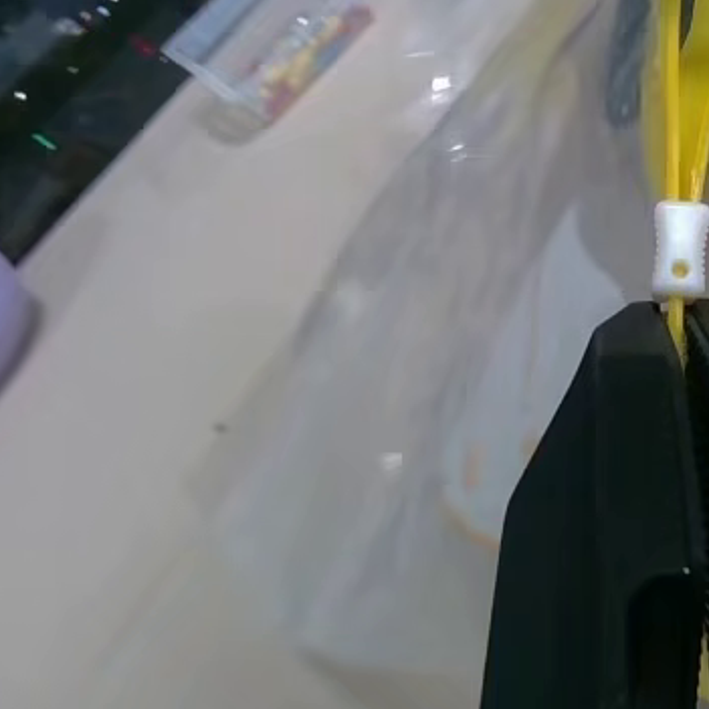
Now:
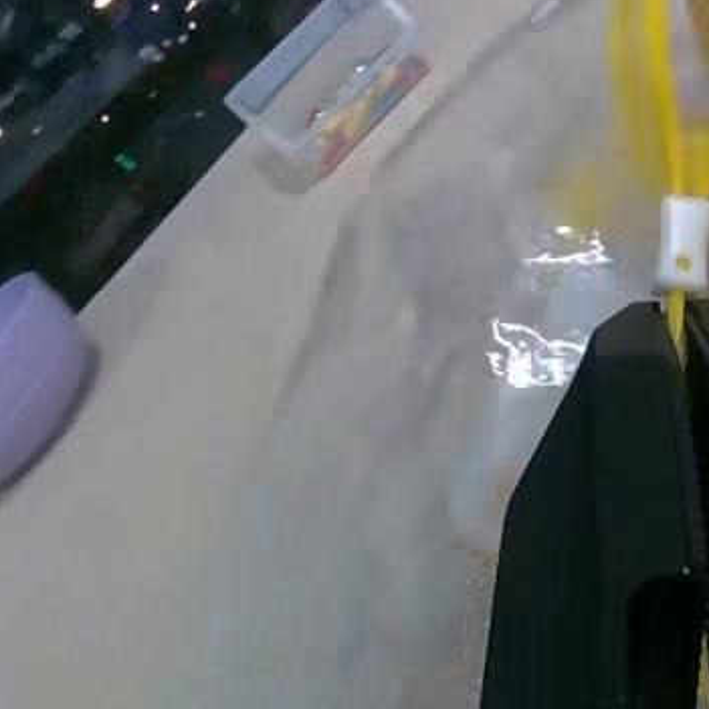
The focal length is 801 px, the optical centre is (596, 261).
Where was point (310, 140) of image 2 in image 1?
[253, 90]
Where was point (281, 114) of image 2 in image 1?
[222, 65]
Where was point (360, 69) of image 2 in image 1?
[302, 20]
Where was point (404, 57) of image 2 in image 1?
[347, 8]
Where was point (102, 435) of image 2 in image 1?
[48, 383]
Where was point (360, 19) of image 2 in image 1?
out of view
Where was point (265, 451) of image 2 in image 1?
[225, 378]
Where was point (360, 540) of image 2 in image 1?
[327, 442]
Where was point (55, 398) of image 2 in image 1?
out of view
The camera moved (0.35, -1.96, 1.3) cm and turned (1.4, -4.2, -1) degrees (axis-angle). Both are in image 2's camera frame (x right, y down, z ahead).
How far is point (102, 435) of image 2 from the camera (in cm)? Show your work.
Same point in image 1: (48, 383)
Lens distortion: too large to triangulate
Depth by eye ≈ 36.6 cm
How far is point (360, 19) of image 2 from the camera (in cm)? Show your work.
Same point in image 1: out of view, so can't triangulate
Depth by eye ≈ 46.8 cm
